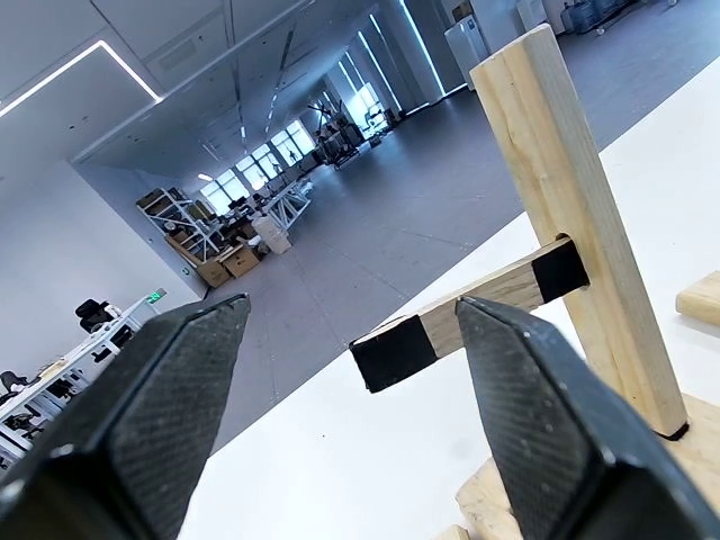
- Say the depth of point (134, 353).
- 62 millimeters
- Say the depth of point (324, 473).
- 332 millimeters
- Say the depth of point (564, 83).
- 147 millimeters
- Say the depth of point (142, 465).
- 55 millimeters
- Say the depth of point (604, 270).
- 163 millimeters
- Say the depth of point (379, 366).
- 149 millimeters
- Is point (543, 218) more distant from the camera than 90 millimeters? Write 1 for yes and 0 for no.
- 1
